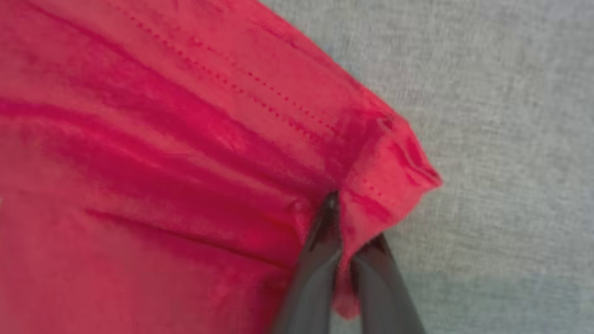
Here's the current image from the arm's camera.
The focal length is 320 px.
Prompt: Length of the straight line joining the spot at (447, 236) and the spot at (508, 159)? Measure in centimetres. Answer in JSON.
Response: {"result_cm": 3.0}

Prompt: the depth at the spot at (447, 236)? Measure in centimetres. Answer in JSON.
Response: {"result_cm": 9.6}

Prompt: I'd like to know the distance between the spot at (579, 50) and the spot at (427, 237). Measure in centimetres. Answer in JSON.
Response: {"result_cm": 7.1}

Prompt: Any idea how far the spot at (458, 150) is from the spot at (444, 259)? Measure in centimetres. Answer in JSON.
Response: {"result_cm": 3.4}

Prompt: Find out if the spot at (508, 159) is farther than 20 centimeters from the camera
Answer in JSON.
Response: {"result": false}

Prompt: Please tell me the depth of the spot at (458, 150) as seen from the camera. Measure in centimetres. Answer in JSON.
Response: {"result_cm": 9.4}

